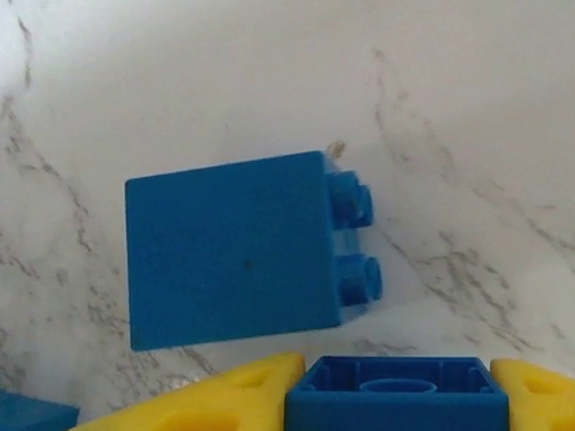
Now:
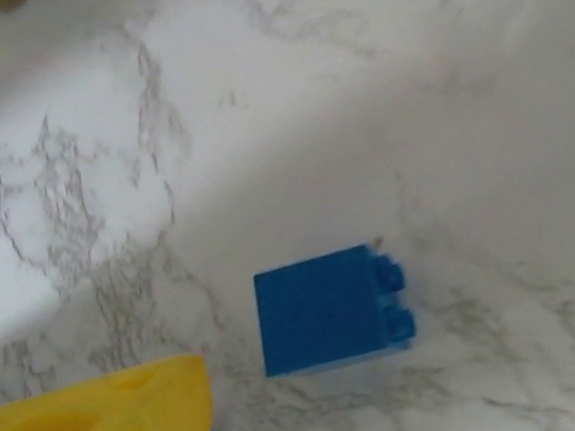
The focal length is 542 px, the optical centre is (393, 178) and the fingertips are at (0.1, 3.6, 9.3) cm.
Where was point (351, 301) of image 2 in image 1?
[284, 241]
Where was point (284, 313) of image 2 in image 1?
[170, 248]
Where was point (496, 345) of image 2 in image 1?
[498, 321]
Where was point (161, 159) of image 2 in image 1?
out of view
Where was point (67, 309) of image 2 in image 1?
out of view
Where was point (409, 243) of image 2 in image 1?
[386, 157]
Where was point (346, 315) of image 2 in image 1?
[274, 263]
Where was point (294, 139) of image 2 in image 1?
out of view
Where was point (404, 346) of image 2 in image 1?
[360, 311]
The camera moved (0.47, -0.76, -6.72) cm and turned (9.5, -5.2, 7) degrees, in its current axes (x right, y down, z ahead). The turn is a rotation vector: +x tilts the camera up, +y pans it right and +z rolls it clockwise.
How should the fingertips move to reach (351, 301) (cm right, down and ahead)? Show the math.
In image 1: (284, 241)
Lens distortion: small
Without the rotation = (284, 241) rotated by (-9.5, 5.2, -7) degrees = (346, 343)
Shift in y = 343 − 301 = 42 px
Pixels from centre = 343 − 178 = 165 px
Depth = (focal length × move down − pixels from centre × move ahead) ÷ shift = (542 × (-0.76) − 165 × (-6.72)) ÷ 42 = (-411.92 − (-1108.8)) ÷ 42 = 696.88 ÷ 42 = 16.6 cm
Right of the camera = (x − centre x) × depth ÷ focal length = (351 − 393) × 16.6 ÷ 542 = -1.3 cm
Down from the camera = (y − centre y) × depth ÷ focal length = (301 − 178) × 16.6 ÷ 542 = 3.8 cm
From the fingertips = (right, down, depth) − fingertips = (-1.3, 3.8, 16.6) − (0.1, 3.6, 9.3) = (-1.4, 0.2, 7.3) cm
Would closing now pinch that exact spot? no
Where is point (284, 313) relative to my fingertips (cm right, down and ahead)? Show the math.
In image 1: (170, 248)
Lens distortion: small
Without the rotation = (170, 248) rotated by (-9.5, 5.2, -7) degrees = (234, 363)
Shift in x = 234 − 284 = -50 px
Pixels from centre = 234 − 393 = -159 px
Depth = (focal length × move right − pixels from centre × move ahead) ÷ shift = (542 × 0.47 − (-159) × (-6.72)) ÷ (-50) = (254.74 − 1068.48) ÷ (-50) = -813.74 ÷ (-50) = 16.3 cm
Right of the camera = (x − centre x) × depth ÷ focal length = (284 − 393) × 16.3 ÷ 542 = -3.3 cm
Down from the camera = (y − centre y) × depth ÷ focal length = (313 − 178) × 16.3 ÷ 542 = 4.1 cm
From the fingertips = (right, down, depth) − fingertips = (-3.3, 4.1, 16.3) − (0.1, 3.6, 9.3) = (-3.4, 0.5, 7.0) cm
Would closing now pinch that exact spot? no
